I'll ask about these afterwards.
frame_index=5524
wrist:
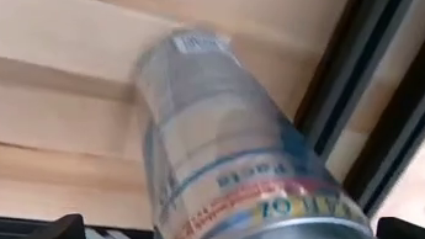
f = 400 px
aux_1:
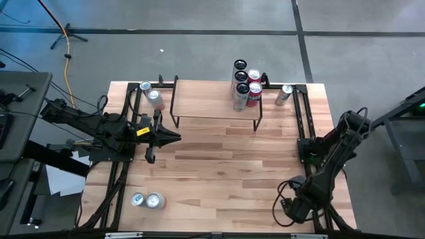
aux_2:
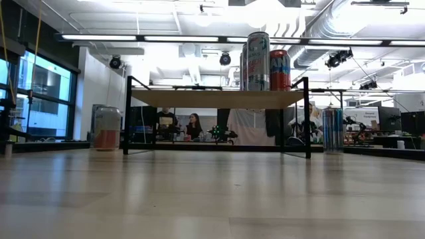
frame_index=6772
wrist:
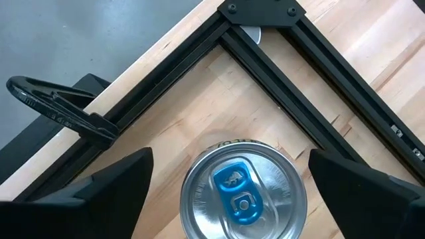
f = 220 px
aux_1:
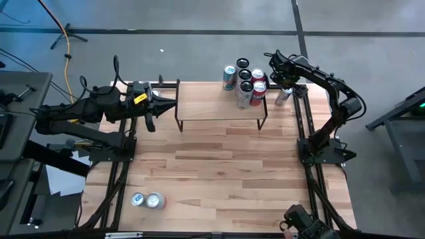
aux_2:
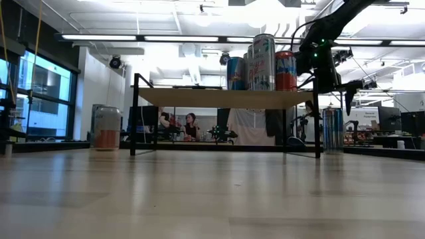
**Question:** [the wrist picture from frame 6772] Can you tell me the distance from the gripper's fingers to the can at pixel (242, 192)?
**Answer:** My estimate: 2.3 cm.

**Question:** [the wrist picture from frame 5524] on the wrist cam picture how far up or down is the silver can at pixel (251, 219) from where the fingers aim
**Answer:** 1.3 cm up in the wrist view.

